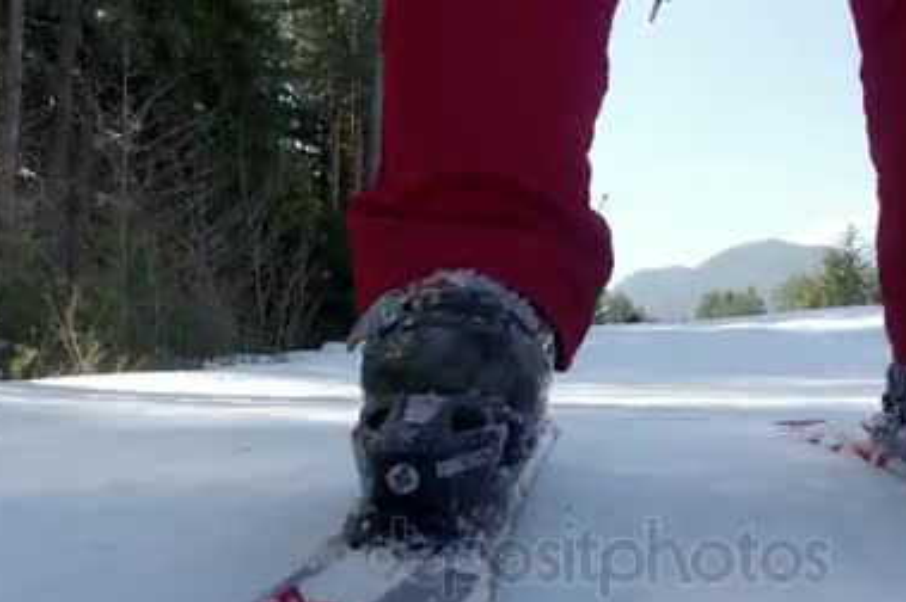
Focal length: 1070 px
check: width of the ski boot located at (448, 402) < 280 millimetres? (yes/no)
Yes
